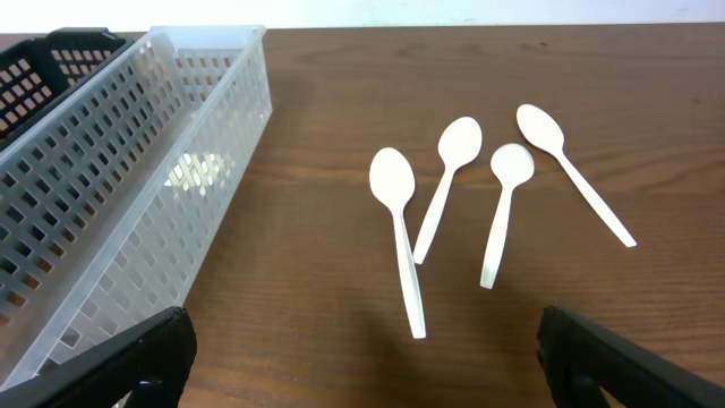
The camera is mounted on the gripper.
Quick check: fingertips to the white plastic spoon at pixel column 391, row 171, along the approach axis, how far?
About 243 millimetres, forward only.
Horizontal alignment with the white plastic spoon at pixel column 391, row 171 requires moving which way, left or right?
Pretty sure it's right.
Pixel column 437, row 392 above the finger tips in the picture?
No.
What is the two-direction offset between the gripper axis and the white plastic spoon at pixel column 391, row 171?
Shift 27 millimetres right and 42 millimetres down.
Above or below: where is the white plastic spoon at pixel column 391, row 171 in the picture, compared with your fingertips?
The white plastic spoon at pixel column 391, row 171 appears above the fingertips in the picture.
